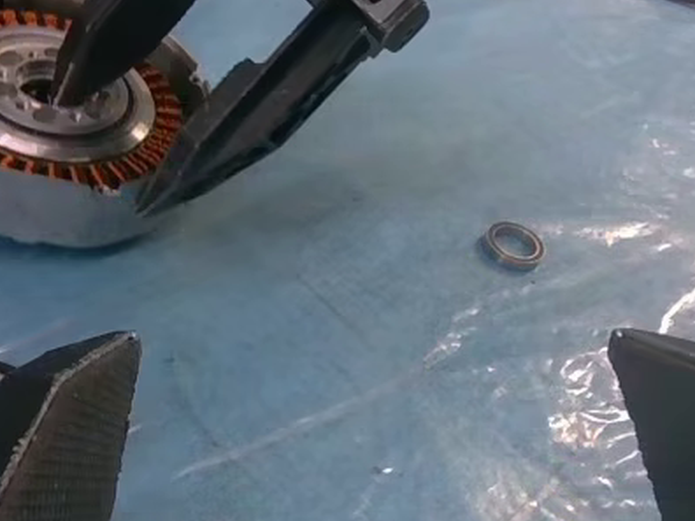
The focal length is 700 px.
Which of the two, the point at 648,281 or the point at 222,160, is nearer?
the point at 222,160

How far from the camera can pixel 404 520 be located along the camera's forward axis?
0.149 meters

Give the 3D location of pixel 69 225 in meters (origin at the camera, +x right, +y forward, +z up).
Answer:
(-0.075, 0.180, 0.009)

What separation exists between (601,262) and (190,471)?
15.6 cm

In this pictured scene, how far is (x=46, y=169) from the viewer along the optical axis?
0.588 ft

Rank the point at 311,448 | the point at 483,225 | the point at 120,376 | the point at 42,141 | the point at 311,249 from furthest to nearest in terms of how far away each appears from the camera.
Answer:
the point at 483,225
the point at 311,249
the point at 42,141
the point at 311,448
the point at 120,376

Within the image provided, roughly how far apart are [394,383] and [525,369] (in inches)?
1.52

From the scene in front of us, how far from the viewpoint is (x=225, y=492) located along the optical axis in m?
0.145

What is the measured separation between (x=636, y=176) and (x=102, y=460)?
0.255 metres

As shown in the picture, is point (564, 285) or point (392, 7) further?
point (564, 285)

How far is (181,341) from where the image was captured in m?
0.174

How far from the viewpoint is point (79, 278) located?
7.22 inches

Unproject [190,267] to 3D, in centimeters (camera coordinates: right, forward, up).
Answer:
(-4.5, 19.5, -0.2)

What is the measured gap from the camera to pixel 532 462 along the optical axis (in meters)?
0.168

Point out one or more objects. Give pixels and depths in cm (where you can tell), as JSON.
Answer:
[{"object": "motor housing", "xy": [25, 113], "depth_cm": 18.7}, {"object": "small loose ring", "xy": [508, 244]}]

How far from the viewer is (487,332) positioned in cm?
20.0

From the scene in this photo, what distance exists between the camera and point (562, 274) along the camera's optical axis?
227 millimetres

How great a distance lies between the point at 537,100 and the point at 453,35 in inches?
2.50
